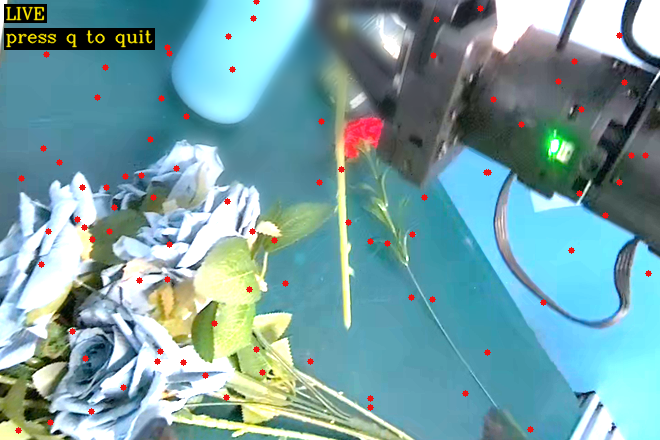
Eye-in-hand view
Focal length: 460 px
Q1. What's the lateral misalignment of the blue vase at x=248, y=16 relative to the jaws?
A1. Left 7.1 centimetres

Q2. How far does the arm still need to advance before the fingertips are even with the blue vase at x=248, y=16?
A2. 36.0 centimetres

